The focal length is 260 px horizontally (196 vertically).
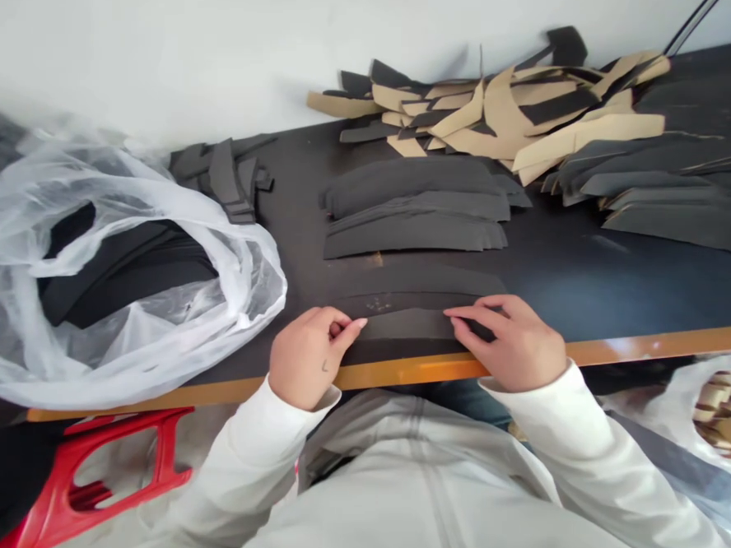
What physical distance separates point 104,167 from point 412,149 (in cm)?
45.9

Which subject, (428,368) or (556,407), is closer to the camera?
(556,407)

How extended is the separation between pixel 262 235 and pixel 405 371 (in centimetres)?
28.5

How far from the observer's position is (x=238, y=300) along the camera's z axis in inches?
12.08

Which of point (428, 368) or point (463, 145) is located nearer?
point (428, 368)

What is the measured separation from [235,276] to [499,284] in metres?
0.319

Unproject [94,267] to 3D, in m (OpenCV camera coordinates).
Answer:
(-0.356, -0.011, 0.325)

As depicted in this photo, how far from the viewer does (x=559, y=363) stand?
0.778 ft

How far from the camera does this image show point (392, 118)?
471 millimetres

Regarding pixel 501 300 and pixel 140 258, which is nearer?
pixel 501 300

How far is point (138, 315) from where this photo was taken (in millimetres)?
333

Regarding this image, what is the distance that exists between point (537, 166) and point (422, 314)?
1.036 feet

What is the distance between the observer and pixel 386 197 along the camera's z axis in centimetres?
33.5

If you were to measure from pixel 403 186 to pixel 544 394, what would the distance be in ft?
1.036

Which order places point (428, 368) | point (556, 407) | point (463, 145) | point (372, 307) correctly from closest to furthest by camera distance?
point (556, 407) → point (428, 368) → point (372, 307) → point (463, 145)

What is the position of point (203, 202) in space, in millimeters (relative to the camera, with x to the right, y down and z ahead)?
(-237, -138, 373)

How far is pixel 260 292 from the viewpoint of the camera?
1.115ft

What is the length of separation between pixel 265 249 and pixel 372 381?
0.807ft

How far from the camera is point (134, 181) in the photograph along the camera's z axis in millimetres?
322

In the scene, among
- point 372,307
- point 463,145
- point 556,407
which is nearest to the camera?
point 556,407

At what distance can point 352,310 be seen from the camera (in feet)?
1.047

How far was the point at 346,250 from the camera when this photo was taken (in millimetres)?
349

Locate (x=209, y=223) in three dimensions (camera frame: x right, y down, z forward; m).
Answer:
(-0.224, -0.096, 0.364)
